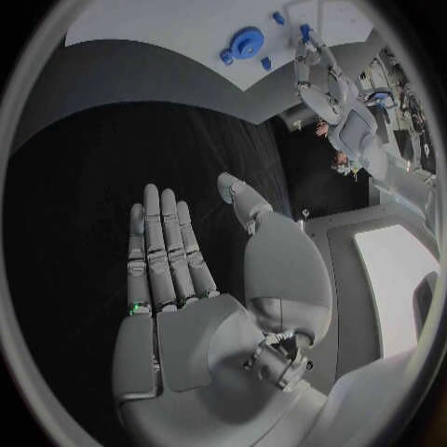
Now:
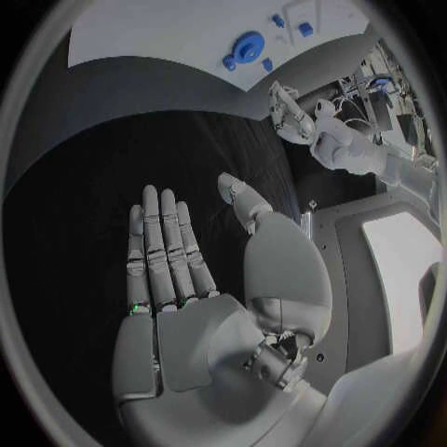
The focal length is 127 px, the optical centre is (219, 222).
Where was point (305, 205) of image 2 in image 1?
[298, 213]
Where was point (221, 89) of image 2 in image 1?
[218, 86]
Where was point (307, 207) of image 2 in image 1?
[300, 215]
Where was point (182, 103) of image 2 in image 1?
[178, 96]
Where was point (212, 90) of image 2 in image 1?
[209, 86]
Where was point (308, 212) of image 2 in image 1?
[301, 221]
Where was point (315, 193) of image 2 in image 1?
[308, 202]
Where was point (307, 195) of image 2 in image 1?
[301, 203]
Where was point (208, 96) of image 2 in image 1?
[204, 91]
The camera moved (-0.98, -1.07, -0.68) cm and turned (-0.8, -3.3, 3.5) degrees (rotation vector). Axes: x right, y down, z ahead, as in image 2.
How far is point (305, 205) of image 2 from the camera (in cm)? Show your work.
Same point in image 1: (298, 213)
Lens distortion: too large to triangulate
Depth by eye ≈ 254.9 cm
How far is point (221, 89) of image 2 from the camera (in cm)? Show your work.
Same point in image 1: (218, 86)
Lens distortion: small
Corrected for the turn = (218, 86) rotated by (0.8, 3.3, -3.5) degrees = (217, 82)
Shift in y = 82 - 89 = -7 px, too small to triangulate
Depth by eye ≈ 24.2 cm
